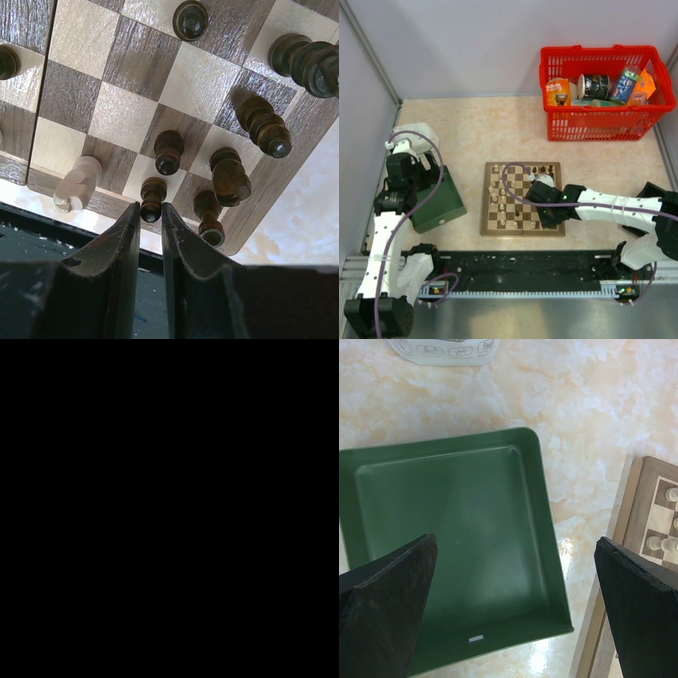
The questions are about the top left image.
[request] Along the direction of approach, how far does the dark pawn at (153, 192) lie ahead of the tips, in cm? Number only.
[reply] 1
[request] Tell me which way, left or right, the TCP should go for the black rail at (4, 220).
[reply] left
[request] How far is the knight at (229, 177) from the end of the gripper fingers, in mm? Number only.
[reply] 46
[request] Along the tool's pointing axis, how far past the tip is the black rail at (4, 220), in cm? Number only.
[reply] 3
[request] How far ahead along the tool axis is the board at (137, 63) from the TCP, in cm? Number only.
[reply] 4
